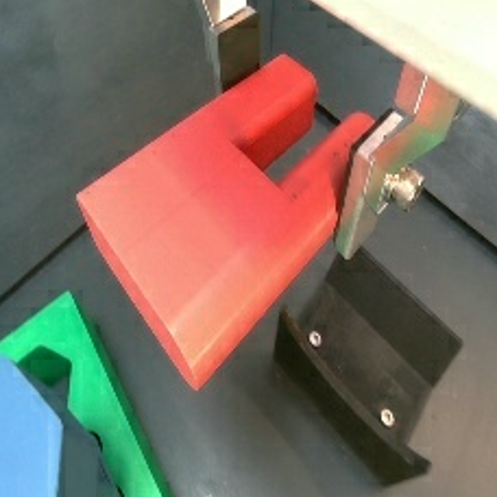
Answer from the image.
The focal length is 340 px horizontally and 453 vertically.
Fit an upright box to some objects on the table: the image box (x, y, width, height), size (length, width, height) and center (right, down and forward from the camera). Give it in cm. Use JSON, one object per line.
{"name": "black plastic holder", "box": [275, 251, 187, 233], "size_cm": [11.7, 10.8, 6.7], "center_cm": [10.0, 5.8, 27.8]}

